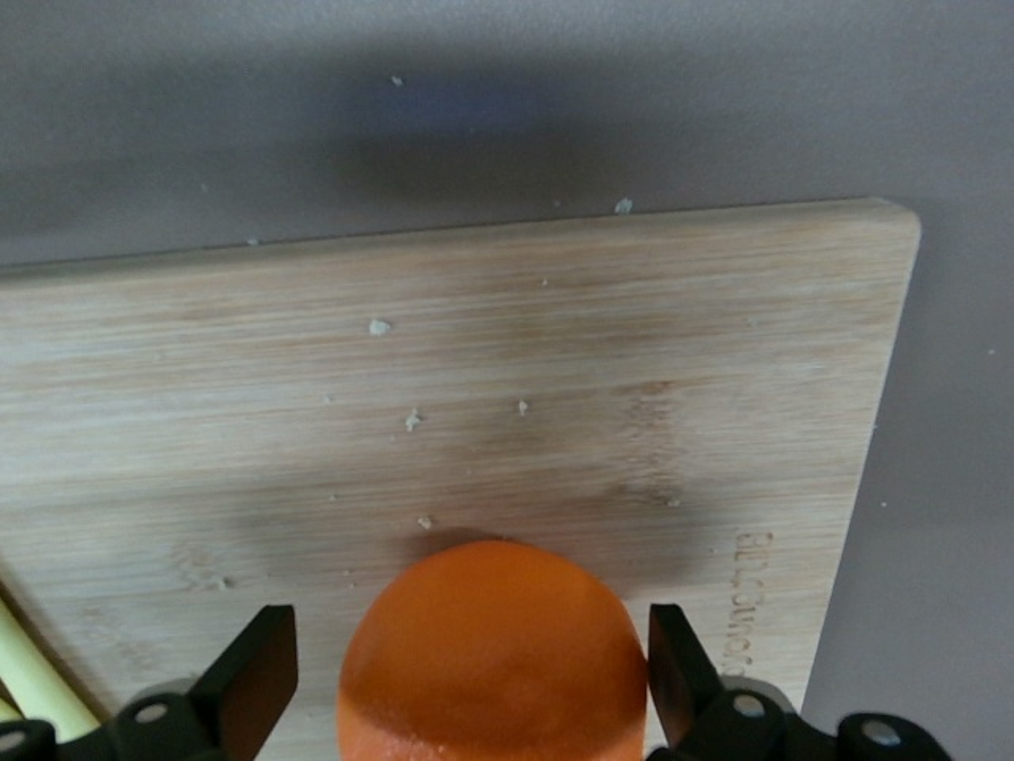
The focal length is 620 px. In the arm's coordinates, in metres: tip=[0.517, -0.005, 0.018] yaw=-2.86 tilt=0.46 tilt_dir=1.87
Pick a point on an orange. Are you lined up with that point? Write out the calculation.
Orange: pixel (491, 657)
Spot straight below the gripper: (474, 589)
Offset right in the picture ≈ 0.007 m
Offset up in the picture ≈ 0.026 m (measured in the arm's xy plane; from this camera angle, the point appears below the landing spot)
Picture right, in the arm's axes = (cos(yaw), sin(yaw)) = (cos(-2.86), sin(-2.86)) = (-0.961, -0.278)
Picture up, in the arm's axes = (-sin(yaw), cos(yaw)) = (0.278, -0.961)
Move = offset right × picture right + offset up × picture up = 0.007 × (-0.961, -0.278) + 0.026 × (0.278, -0.961) = (0.001, -0.027) m
Goal = tip + move = (0.517, -0.005) + (0.001, -0.027) = (0.518, -0.032) m
Length of the move = √(0.001² + (-0.027)²) = 0.027 m
Lined up (within 0.02 m)? 0.027 ≥ 0.02, so no
